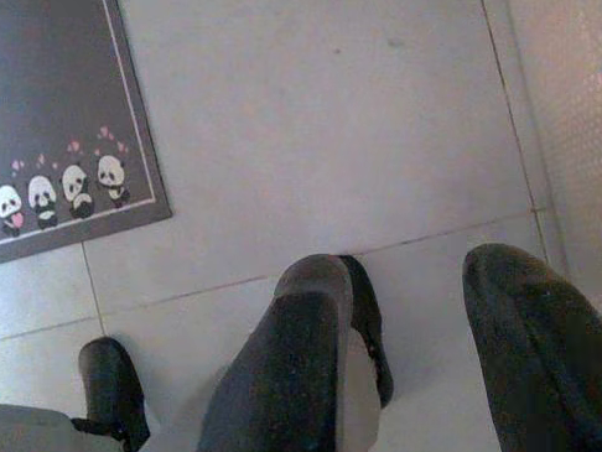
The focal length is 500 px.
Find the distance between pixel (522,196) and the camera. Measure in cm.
58.6 cm
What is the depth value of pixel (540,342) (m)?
0.064 m
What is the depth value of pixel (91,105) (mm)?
661 mm
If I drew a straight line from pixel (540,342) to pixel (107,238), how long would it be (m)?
0.665 m
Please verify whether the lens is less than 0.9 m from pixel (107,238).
yes
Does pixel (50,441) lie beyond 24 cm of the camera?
yes
